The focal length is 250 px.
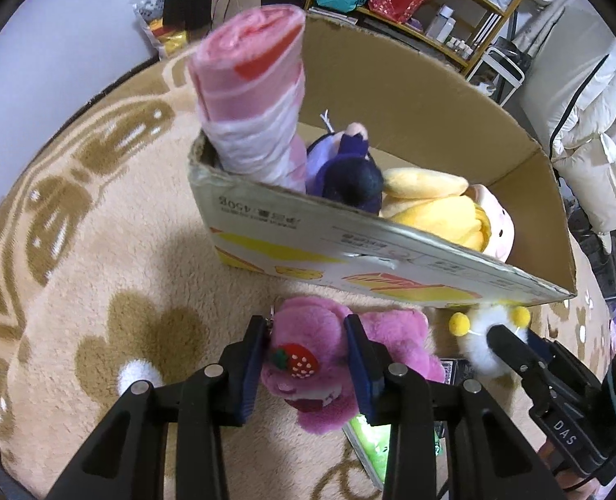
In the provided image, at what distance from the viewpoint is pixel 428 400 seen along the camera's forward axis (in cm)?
6.0

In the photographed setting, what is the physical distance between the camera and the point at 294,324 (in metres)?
0.106

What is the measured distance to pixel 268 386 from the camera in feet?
0.344

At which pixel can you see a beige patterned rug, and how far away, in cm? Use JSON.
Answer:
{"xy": [103, 256], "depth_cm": 13.7}

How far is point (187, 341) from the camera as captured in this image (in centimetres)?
13.6

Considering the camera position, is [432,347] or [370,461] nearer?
[370,461]

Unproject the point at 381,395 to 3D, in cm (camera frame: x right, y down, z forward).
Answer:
(2.4, 4.7, 7.0)

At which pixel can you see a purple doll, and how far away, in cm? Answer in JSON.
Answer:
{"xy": [350, 170], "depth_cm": 9.1}

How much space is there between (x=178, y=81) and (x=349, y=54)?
0.725ft

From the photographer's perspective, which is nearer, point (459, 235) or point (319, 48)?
point (459, 235)

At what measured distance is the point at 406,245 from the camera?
3.07 inches

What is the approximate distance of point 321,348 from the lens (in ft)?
0.330

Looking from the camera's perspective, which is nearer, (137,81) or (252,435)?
(252,435)

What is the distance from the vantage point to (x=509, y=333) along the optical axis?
12.3 cm

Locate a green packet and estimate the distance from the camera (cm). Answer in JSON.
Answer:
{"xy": [370, 445], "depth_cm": 11.4}

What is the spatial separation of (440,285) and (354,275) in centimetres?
4.6

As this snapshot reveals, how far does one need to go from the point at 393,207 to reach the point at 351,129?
0.043m

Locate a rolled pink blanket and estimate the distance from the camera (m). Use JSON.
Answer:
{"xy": [251, 96], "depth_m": 0.047}

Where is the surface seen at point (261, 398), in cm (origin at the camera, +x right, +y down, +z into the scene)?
(-2.8, 9.1, 13.5)

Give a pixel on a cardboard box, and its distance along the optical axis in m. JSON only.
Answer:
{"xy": [350, 236], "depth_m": 0.080}

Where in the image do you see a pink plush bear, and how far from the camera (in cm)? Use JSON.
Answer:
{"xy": [309, 359], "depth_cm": 9.8}

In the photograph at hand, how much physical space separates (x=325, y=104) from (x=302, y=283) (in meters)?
0.145

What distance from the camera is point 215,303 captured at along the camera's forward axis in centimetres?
15.0
